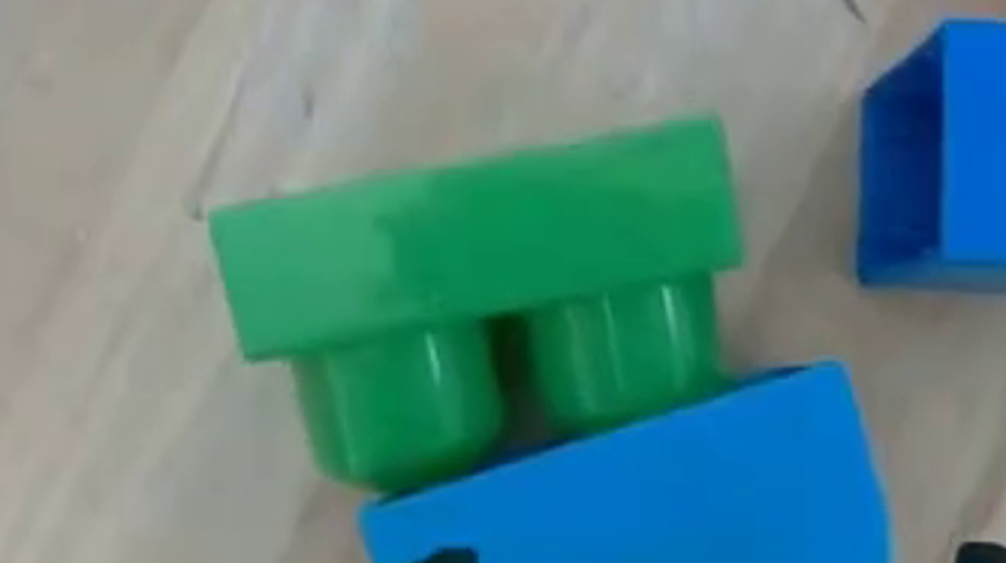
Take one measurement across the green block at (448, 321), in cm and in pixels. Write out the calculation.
True span ≈ 6.2 cm
Edge pixels: (255, 361), (736, 262)
Apparent span = sqrt((736 - 255)^2 + (361 - 262)^2) = 491 px
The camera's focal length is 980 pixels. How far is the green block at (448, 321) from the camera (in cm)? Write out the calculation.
Depth = focal length * true span / apparent span = 980 * 6.2 / 491 = 12.4 cm
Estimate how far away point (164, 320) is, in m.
0.145
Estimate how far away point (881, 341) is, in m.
0.155
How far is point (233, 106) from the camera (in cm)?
14.5
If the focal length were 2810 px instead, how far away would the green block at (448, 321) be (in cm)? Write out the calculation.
Depth = focal length * true span / apparent span = 2810 * 6.2 / 491 = 35.5 cm
